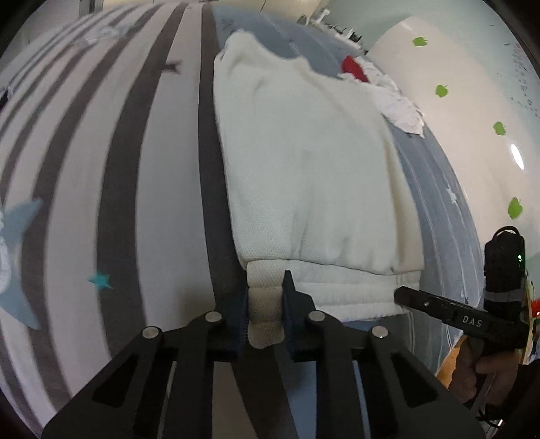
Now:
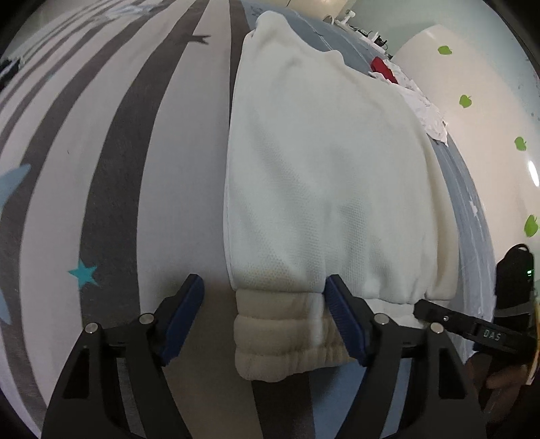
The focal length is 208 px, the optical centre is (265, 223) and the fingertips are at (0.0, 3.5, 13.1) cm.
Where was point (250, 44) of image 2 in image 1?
[220, 67]
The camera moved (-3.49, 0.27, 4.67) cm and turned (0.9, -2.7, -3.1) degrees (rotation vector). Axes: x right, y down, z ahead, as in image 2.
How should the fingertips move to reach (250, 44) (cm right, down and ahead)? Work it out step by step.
In image 1: (220, 67)
Lens distortion: too large to triangulate
Depth ≈ 18.5 cm
Right of the camera ≈ -1.9 cm
Down from the camera ≈ -22.0 cm
From the fingertips = (right, down, depth) - fingertips = (-1.9, -22.0, 18.5) - (0.0, 3.5, 13.1) = (-1.9, -25.5, 5.4) cm
Between the fingers? no
